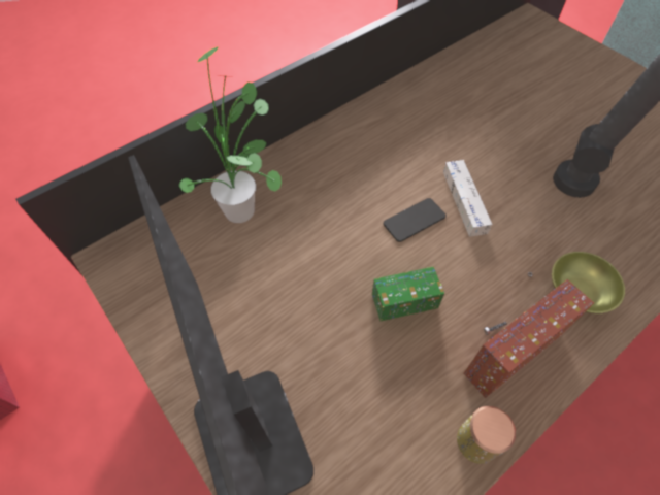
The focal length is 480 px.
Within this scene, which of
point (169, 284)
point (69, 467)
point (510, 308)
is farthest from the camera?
point (69, 467)

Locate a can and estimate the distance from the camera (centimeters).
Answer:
(486, 435), 78.1 centimeters

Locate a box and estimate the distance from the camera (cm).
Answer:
(407,293), 96.7 cm

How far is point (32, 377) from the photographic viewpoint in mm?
1731

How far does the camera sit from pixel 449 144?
4.219 feet

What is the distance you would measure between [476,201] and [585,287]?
0.978 feet

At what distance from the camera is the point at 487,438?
2.554ft

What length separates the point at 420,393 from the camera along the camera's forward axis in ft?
3.045

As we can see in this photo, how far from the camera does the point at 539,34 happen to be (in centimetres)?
154.9

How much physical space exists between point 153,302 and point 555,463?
1.365 m

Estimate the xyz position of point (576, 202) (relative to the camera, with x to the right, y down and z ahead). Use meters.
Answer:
(0.604, -0.110, 1.178)

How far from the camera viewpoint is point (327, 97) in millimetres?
1305

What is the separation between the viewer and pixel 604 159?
107.2 cm

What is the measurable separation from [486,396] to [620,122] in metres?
0.632

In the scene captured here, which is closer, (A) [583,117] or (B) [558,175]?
(B) [558,175]

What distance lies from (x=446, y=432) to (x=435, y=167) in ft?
2.148

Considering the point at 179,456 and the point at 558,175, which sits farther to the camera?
the point at 179,456

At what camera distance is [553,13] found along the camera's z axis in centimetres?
197.0

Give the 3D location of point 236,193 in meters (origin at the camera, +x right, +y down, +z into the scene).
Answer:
(-0.210, -0.122, 1.085)
